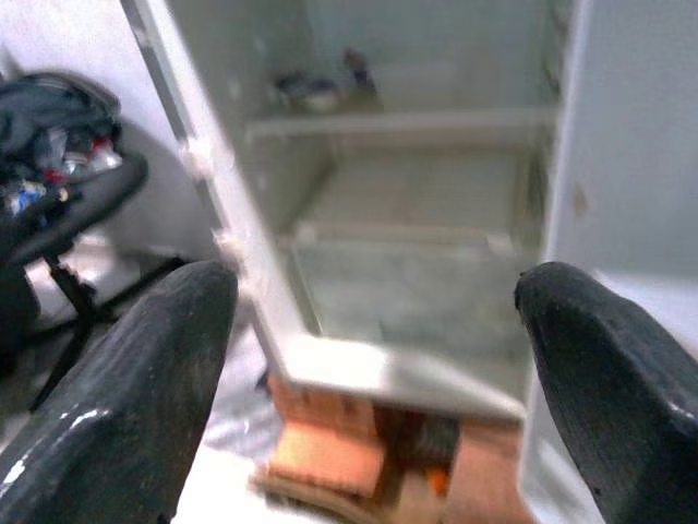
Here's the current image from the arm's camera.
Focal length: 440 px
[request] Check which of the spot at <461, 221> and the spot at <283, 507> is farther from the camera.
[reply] As for the spot at <461, 221> and the spot at <283, 507>, the farther away is the spot at <283, 507>.
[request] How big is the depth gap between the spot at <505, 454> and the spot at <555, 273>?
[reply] Along the viewing axis, the spot at <505, 454> lies beyond the spot at <555, 273> by 55.1 cm.
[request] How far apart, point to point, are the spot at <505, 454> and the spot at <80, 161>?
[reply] As the crow flies, the spot at <505, 454> to the spot at <80, 161> is 103.6 cm.
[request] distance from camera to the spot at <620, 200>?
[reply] Along the camera's viewing axis, the spot at <620, 200> is 25.6 cm out.
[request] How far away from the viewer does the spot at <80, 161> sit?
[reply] The spot at <80, 161> appears at a camera distance of 98.5 cm.
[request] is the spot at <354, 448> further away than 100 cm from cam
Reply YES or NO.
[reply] NO
